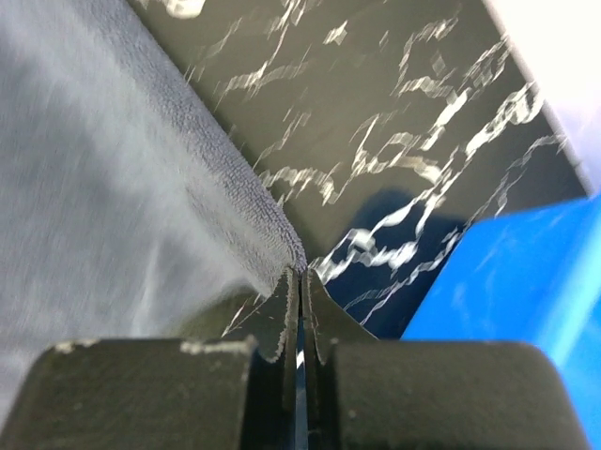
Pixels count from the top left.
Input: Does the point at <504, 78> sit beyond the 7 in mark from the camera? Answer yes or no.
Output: Yes
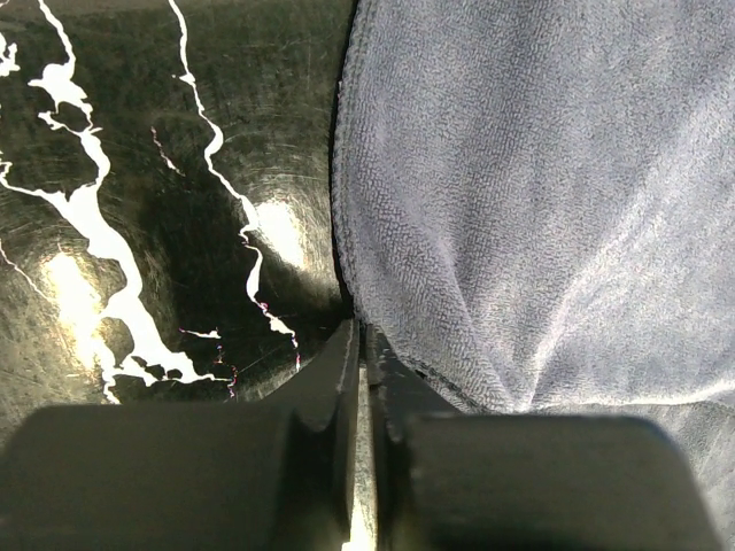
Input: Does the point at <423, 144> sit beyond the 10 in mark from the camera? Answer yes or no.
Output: No
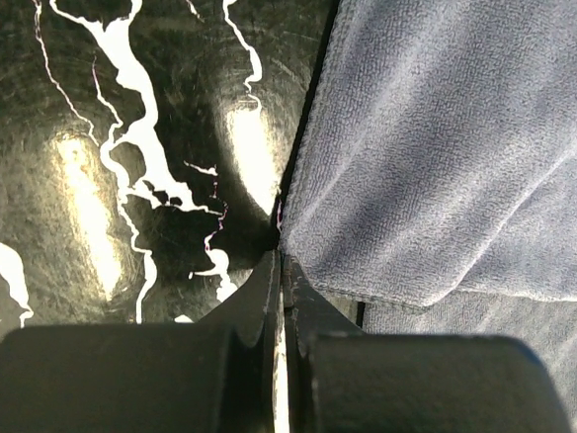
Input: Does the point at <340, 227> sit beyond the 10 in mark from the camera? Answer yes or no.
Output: No
